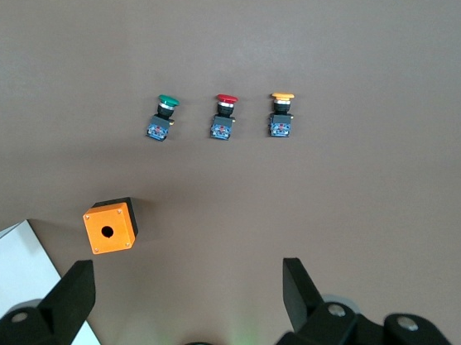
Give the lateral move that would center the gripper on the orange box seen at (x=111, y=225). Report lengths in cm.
left 16.1
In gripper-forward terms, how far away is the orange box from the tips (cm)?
39.7
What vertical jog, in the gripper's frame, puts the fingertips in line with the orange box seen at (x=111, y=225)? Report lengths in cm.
down 12.6
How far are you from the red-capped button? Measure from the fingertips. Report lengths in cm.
43.4
